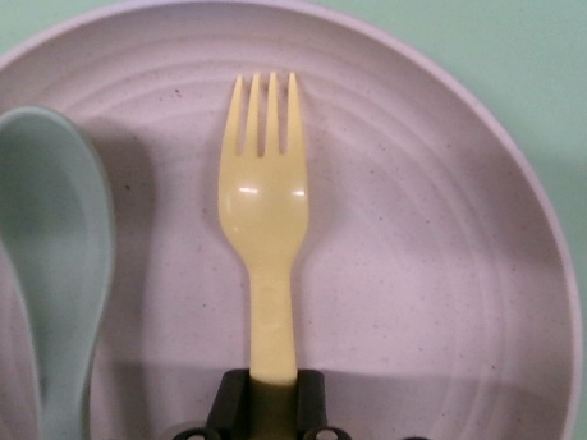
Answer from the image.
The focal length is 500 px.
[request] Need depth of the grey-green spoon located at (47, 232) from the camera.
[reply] 15.2cm
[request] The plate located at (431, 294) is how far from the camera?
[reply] 15.8cm
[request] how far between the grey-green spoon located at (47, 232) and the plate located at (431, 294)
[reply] 12.1cm
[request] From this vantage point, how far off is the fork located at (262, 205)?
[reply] 14.5cm
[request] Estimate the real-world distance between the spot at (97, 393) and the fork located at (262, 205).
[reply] 8.6cm
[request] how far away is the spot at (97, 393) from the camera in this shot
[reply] 16.6cm
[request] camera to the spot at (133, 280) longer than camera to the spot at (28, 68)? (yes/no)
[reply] Yes
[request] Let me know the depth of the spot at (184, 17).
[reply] 13.5cm
